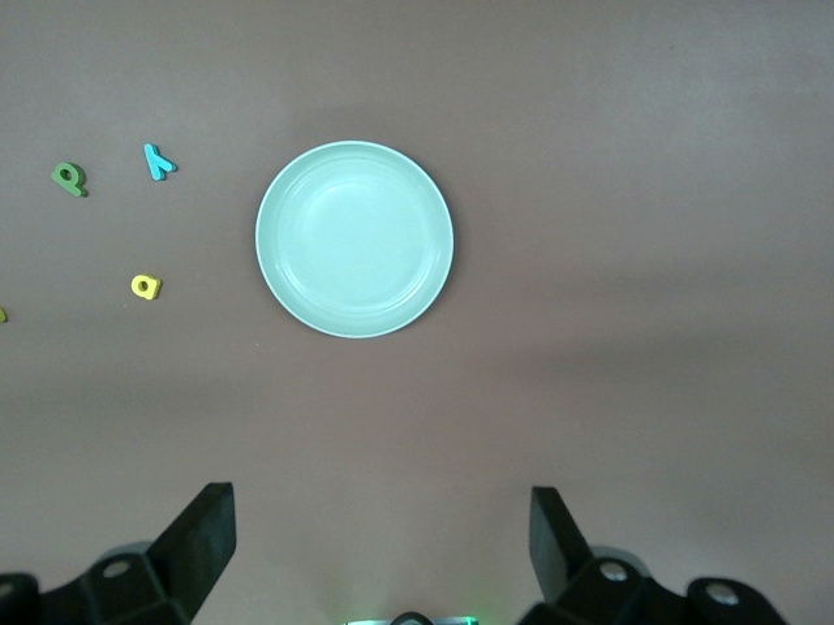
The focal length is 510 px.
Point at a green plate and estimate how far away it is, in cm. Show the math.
Position in the image: (353, 238)
Edge pixels: (254, 240), (454, 240)
Span in pixels = 454 − 254 = 200 px
Physical span ≈ 20.0 cm
Depth = focal length × physical span ÷ span in pixels = 510 × 20.0 ÷ 200 = 51.0 cm
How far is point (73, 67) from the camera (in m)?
0.485
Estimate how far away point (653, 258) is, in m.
0.540
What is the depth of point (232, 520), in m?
0.155
